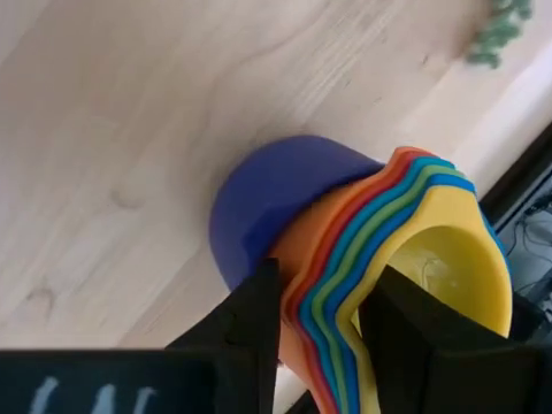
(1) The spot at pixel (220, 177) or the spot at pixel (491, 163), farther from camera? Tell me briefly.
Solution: Probably the spot at pixel (491, 163).
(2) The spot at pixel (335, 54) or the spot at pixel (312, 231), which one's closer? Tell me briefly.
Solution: Looks like the spot at pixel (312, 231).
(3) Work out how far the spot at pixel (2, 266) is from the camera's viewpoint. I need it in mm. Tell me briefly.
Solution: Its depth is about 132 millimetres.
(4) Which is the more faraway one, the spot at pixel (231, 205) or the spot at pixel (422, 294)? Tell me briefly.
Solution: The spot at pixel (231, 205) is the more distant one.
